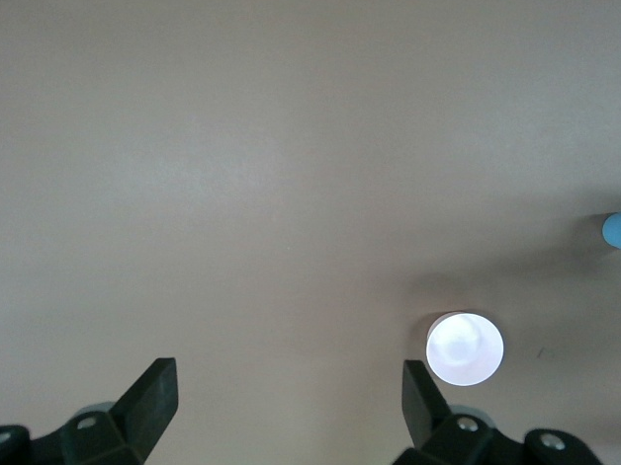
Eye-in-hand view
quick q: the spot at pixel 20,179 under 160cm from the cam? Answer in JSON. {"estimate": true}
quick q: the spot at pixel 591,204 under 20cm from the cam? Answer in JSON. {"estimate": false}
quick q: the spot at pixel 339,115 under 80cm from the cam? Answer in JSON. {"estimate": true}
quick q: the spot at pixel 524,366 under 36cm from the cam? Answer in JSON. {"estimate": false}
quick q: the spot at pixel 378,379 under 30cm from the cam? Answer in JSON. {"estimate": false}
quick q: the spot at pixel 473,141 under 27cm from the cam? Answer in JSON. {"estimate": false}
